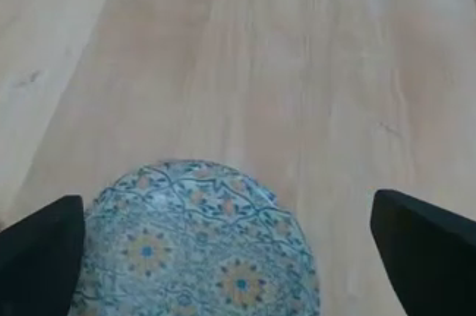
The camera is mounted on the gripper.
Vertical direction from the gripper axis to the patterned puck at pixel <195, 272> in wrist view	down
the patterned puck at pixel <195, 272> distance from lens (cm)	11.1
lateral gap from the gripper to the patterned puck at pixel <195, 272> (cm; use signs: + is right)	-0.7
